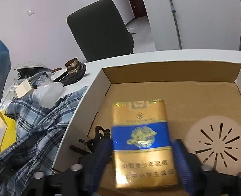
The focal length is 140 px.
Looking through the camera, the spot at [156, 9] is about 98.5 centimeters away.
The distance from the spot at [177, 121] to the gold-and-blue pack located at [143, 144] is 7.4 centimeters.
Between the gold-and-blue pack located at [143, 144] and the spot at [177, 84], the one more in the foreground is the gold-and-blue pack located at [143, 144].
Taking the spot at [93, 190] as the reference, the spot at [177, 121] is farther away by 9.6 centimeters.
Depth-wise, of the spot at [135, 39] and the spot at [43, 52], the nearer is the spot at [43, 52].
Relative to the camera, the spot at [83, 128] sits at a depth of 19.1 centimeters.
